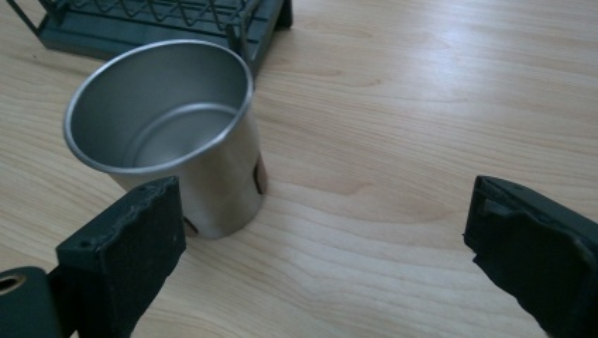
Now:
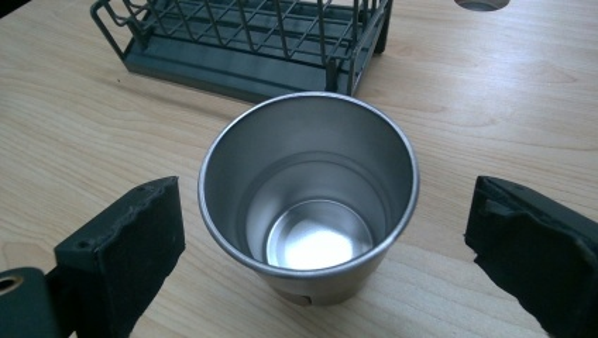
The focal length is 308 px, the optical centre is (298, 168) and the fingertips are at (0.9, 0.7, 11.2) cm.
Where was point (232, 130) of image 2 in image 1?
[104, 74]
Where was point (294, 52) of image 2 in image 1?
[195, 21]
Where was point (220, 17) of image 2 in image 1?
out of view
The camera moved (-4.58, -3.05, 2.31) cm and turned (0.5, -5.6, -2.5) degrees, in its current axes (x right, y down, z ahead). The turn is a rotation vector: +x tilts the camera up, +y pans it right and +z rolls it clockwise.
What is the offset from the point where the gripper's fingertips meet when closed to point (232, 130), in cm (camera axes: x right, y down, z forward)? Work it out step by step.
Match in image 1: (104, 74)
Lens distortion: small
Corrected for the turn = (104, 74) rotated by (-0.5, 5.6, 2.5) degrees = (148, 75)
Disparity in x = 148 - 232 = -84 px
Pixels from centre = 148 - 298 = -150 px
Depth = (focal length × move right - pixels from centre × move ahead) / disparity = (308 × (-4.58) - (-150) × 2.31) / (-84) = (-1410.64 - (-346.5)) / (-84) = -1064.14 / (-84) = 12.7 cm
Right of the camera = (x - centre x) × depth / focal length = (232 - 298) × 12.7 / 308 = -2.7 cm
Down from the camera = (y - centre y) × depth / focal length = (130 - 168) × 12.7 / 308 = -1.6 cm
Offset = (right, down, depth) - fingertips = (-2.7, -1.6, 12.7) - (0.9, 0.7, 11.2) = (-3.6, -2.3, 1.5) cm
Would closing now pinch that exact spot? no
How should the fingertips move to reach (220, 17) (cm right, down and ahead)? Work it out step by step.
Match in image 1: out of view, so can't triangulate
Estimated depth ≈ 26.1 cm
Right of the camera = (x - centre x) × depth / focal length = (220 - 298) × 26.1 / 308 = -6.6 cm
Down from the camera = (y - centre y) × depth / focal length = (17 - 168) × 26.1 / 308 = -12.8 cm
Offset = (right, down, depth) - fingertips = (-6.6, -12.8, 26.1) - (0.9, 0.7, 11.2) = (-7.5, -13.5, 14.9) cm
Would closing now pinch that exact spot? no
